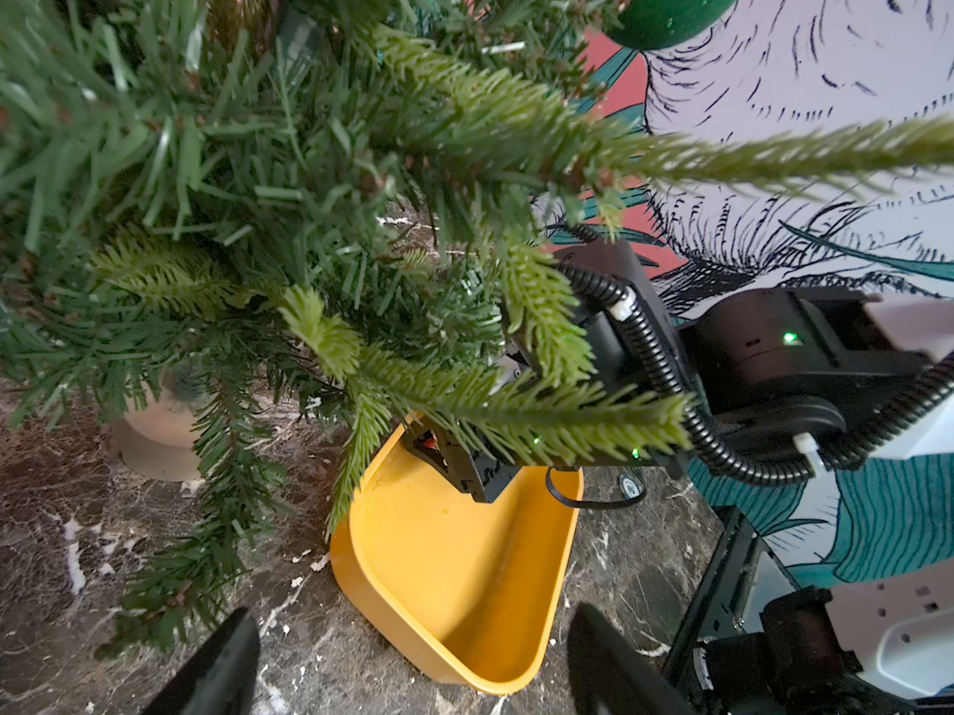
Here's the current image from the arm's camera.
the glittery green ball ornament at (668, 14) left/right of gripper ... Right
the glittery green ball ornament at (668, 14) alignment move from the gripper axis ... Right 8.8 centimeters and up 12.2 centimeters
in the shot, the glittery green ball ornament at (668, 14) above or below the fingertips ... Above
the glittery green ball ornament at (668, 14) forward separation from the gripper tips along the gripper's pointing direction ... 12.4 centimeters
